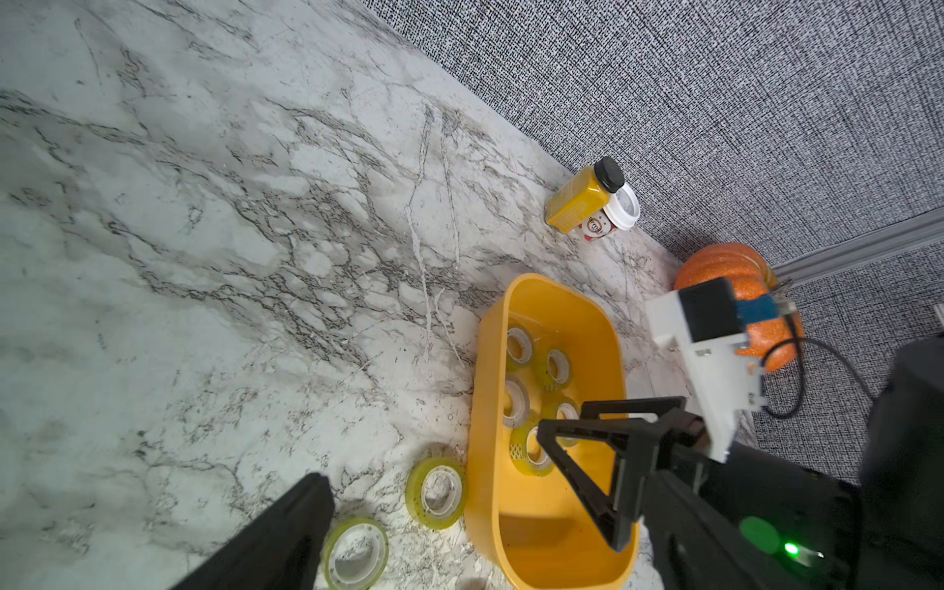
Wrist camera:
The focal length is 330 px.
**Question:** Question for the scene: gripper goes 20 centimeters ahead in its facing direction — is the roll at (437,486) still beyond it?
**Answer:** no

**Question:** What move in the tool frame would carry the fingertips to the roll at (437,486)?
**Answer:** You'd move 3.6 centimeters to the left, 15.9 centimeters down and 11.3 centimeters forward.

